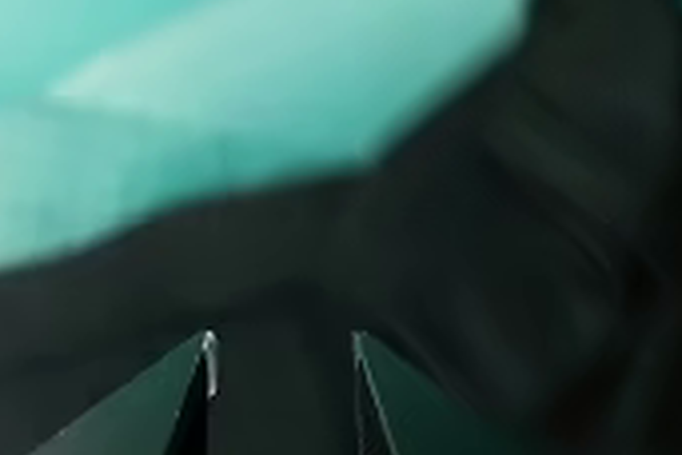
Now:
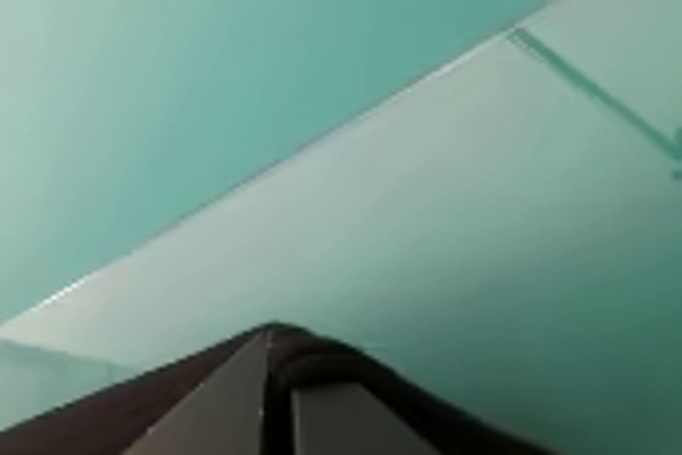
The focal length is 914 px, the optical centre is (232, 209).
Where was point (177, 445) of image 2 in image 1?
on the gripper
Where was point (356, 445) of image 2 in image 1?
on the gripper
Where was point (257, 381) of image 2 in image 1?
on the gripper
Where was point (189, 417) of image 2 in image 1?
on the gripper
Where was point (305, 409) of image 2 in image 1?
on the gripper
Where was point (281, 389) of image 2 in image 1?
on the gripper
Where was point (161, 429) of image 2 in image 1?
on the gripper
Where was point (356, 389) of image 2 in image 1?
on the gripper
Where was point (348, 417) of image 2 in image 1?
on the gripper
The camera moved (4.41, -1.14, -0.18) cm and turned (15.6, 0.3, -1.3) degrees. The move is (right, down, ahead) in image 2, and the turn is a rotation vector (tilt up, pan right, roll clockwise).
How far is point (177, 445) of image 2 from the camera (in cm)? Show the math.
Match in image 1: it moves with the camera, so can't triangulate
Depth by eye ≈ 11.7 cm
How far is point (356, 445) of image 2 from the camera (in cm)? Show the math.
Match in image 1: it moves with the camera, so can't triangulate
Depth by eye ≈ 11.7 cm
